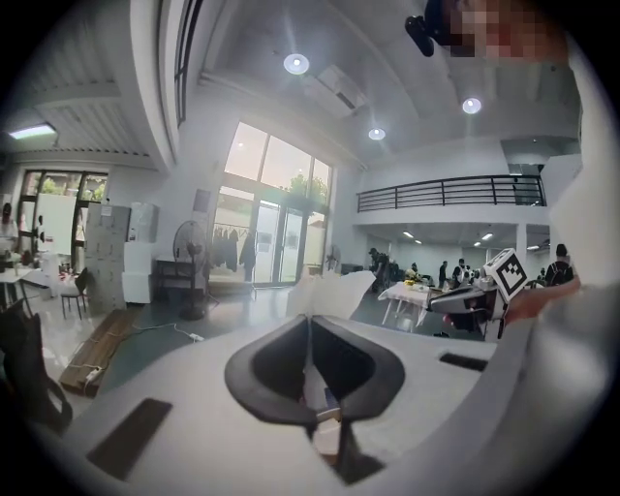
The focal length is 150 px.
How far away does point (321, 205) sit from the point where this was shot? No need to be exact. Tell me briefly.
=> I'd say 5.1 m.
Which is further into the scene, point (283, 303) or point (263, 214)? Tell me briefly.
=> Point (263, 214) is further away.
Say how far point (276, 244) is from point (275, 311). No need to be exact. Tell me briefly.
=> That's roughly 2.0 m.
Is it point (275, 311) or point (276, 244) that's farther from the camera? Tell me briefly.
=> Point (276, 244), I'd say.
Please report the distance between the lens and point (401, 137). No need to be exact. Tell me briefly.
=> About 3.8 m.
